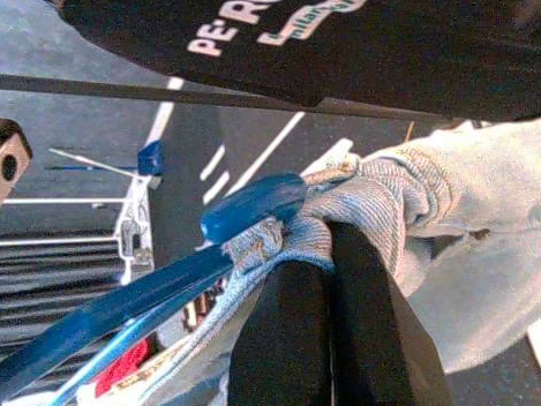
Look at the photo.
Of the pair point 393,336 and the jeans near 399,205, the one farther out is the jeans near 399,205.
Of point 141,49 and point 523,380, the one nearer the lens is point 141,49.
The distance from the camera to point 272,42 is 460 millimeters.
